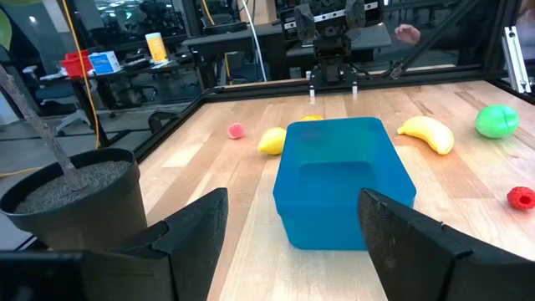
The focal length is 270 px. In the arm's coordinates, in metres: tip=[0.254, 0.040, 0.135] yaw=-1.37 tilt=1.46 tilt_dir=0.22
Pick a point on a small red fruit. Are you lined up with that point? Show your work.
Small red fruit: at (521, 196)
Where the gripper would land if it went straight down: below the image
Error right in the image: about 0.232 m
Error up in the image: about 0.136 m
Image right, in the arm's axes = (cos(yaw), sin(yaw)) = (cos(-1.37), sin(-1.37)) = (0.199, -0.980)
Image up, in the arm's axes = (-sin(yaw), cos(yaw)) = (0.980, 0.199)
Move = error right * image right + error up * image up = 0.232 * (0.199, -0.980) + 0.136 * (0.980, 0.199) = (0.179, -0.200) m
Goal = tip + move = (0.254, 0.040) + (0.179, -0.200) = (0.433, -0.160) m
Length of the move = sqrt(0.179^2 + (-0.200)^2) = 0.268 m
Lined up (within 0.02 m)? 0.268 >= 0.02, so no
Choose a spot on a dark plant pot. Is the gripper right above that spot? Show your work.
Dark plant pot: at (89, 225)
Where the gripper would land if it went straight down: below the image
Error right in the image: about -0.191 m
Error up in the image: about 0.104 m
Image right, in the arm's axes = (cos(yaw), sin(yaw)) = (cos(-1.37), sin(-1.37)) = (0.199, -0.980)
Image up, in the arm's axes = (-sin(yaw), cos(yaw)) = (0.980, 0.199)
Move = error right * image right + error up * image up = -0.191 * (0.199, -0.980) + 0.104 * (0.980, 0.199) = (0.064, 0.208) m
Goal = tip + move = (0.254, 0.040) + (0.064, 0.208) = (0.318, 0.248) m
Length of the move = sqrt(0.064^2 + 0.208^2) = 0.218 m
Lined up (within 0.02 m)? 0.218 >= 0.02, so no
